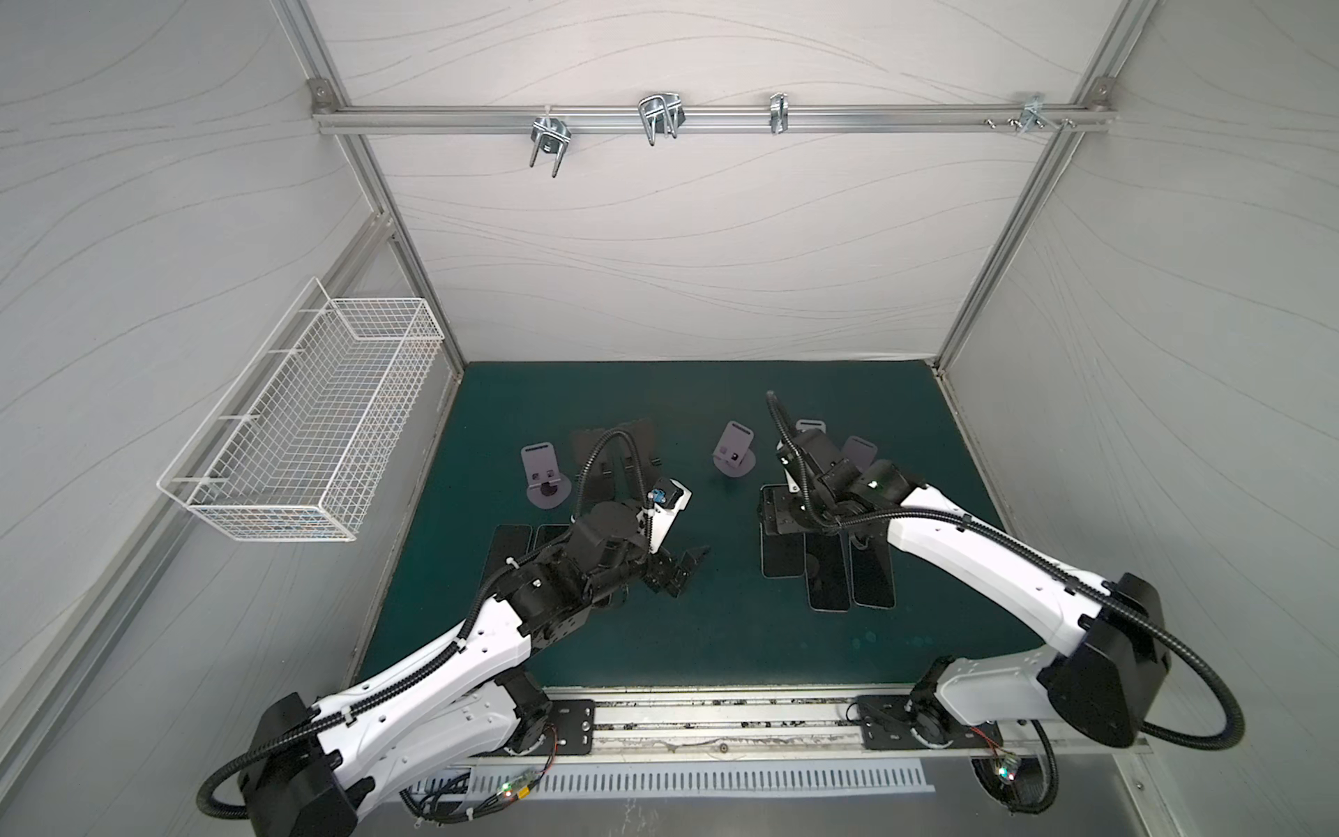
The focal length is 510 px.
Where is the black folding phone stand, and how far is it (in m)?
(591, 448), 0.957 m
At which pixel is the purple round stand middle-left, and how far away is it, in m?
(546, 483), 0.969 m
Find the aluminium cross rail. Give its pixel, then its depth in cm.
(1070, 118), 80.7 cm
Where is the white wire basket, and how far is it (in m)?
(305, 442), 0.698 m
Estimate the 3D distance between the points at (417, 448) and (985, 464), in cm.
124.4
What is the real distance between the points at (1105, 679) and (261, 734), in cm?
69.0
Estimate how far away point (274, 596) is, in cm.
69.9
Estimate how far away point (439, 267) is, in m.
1.058
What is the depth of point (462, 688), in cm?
48.6
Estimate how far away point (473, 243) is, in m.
1.011
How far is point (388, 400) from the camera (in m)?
0.676
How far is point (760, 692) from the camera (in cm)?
79.6
